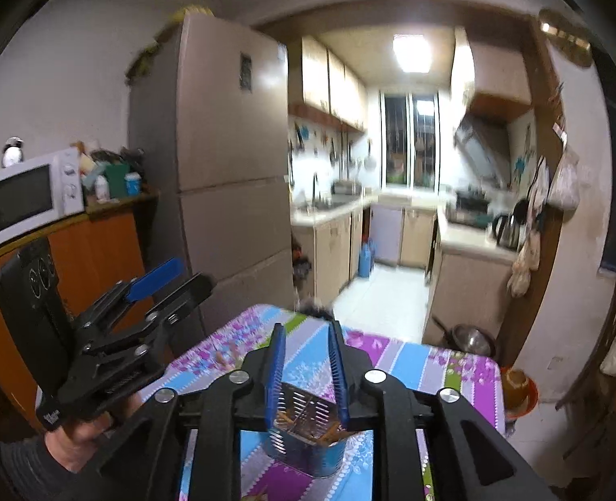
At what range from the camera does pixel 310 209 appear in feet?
6.78

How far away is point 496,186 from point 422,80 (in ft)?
5.43

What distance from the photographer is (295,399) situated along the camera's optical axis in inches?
12.84

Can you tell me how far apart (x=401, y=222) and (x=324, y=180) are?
1000mm

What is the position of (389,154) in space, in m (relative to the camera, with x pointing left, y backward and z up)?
(-1.082, -3.014, 1.283)

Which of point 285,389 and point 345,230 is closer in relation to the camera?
point 285,389

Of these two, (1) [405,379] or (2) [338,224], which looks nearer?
(1) [405,379]

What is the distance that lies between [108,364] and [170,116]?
0.81m

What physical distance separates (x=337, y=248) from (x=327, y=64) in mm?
1631

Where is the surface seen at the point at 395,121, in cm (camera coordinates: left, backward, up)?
(-114.2, -281.4, 169.9)

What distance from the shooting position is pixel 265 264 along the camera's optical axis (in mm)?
1081

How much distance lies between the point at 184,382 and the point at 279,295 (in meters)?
0.75

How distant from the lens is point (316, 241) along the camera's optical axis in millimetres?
1635

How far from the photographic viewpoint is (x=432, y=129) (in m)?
2.65

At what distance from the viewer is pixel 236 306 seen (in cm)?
96.2

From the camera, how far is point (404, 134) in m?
2.83

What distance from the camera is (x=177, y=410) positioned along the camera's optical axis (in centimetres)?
6.1

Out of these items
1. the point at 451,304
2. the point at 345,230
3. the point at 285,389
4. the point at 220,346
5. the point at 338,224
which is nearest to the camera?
the point at 285,389

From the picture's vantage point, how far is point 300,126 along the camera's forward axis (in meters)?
2.25

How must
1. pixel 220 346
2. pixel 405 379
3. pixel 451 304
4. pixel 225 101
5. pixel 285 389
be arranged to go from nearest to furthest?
pixel 285 389
pixel 405 379
pixel 220 346
pixel 225 101
pixel 451 304

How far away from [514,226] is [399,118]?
2.33m

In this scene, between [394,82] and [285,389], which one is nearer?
[285,389]

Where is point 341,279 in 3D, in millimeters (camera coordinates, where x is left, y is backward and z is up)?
(-301, -2202, -260)
